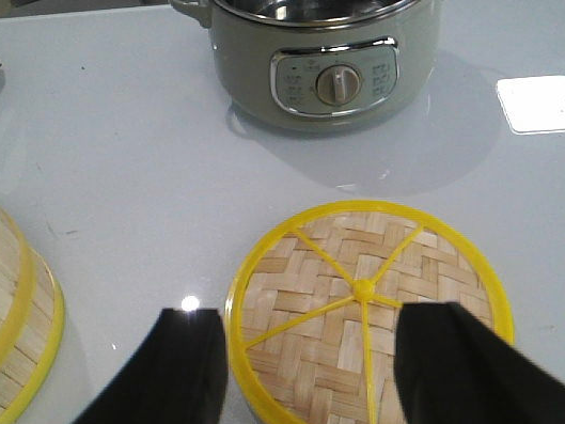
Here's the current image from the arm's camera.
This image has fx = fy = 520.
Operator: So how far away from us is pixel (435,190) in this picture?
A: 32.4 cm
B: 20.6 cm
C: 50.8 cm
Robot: C
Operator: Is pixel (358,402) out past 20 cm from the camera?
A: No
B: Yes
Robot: B
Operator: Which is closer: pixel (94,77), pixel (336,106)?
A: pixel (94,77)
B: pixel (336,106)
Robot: B
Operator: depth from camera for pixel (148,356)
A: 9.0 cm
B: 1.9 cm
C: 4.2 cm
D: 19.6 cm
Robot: A
